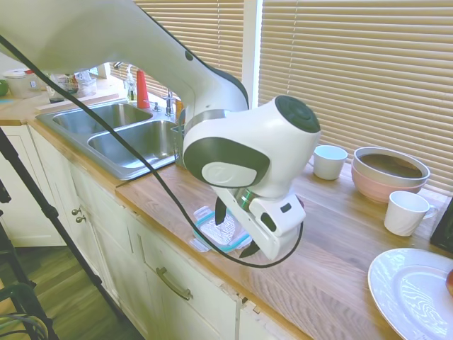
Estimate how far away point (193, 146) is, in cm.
33.3
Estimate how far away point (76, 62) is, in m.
0.25
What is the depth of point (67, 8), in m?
0.21
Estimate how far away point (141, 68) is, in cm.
36.2
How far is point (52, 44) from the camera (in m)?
0.22
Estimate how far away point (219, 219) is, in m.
0.58
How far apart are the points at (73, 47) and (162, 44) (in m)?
0.13
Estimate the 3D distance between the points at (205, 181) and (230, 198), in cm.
15.9
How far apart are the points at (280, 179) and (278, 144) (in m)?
0.06
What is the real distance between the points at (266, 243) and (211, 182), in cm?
17.3
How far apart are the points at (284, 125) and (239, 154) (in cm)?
6.4
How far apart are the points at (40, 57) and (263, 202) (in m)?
0.31
